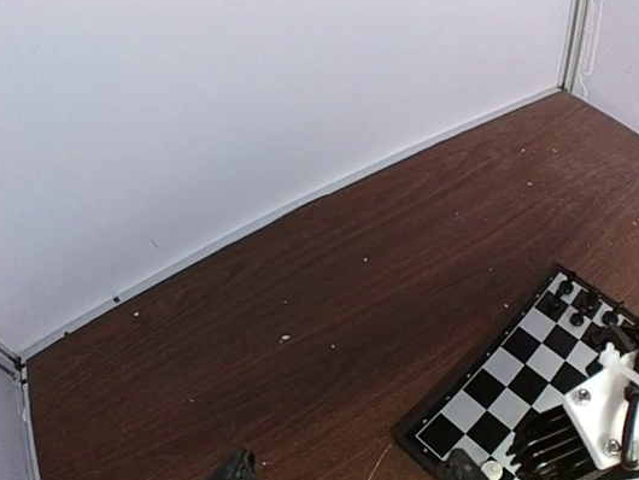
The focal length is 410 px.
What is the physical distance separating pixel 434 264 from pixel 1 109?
0.526 m

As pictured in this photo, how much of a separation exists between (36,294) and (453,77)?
0.717 m

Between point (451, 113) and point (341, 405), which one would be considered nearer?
point (341, 405)

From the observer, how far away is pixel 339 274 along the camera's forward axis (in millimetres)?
492

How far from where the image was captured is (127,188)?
464 mm

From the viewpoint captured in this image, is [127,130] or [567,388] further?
[127,130]

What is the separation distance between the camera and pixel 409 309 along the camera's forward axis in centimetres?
44.2

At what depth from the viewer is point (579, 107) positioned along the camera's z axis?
67.6 centimetres

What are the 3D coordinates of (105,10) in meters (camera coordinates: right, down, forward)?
(-0.219, -0.233, 0.331)

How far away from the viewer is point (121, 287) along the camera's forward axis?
1.771 feet

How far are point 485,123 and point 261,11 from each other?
1.454ft

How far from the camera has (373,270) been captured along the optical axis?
0.487m

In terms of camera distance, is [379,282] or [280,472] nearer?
[280,472]

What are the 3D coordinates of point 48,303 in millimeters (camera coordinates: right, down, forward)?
(-387, 85, 488)

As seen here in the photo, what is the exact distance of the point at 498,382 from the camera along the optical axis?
0.349m

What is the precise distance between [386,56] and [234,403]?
0.487m

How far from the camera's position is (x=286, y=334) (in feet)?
1.463

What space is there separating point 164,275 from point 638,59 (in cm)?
93.3

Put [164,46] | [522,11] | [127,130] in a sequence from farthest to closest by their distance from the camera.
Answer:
[522,11] > [127,130] > [164,46]

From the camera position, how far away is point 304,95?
1.683 feet

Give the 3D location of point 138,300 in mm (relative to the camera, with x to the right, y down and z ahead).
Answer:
(-249, 81, 515)

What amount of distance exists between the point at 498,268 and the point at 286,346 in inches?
10.53

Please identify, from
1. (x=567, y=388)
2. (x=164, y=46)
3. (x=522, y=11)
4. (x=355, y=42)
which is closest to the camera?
(x=567, y=388)
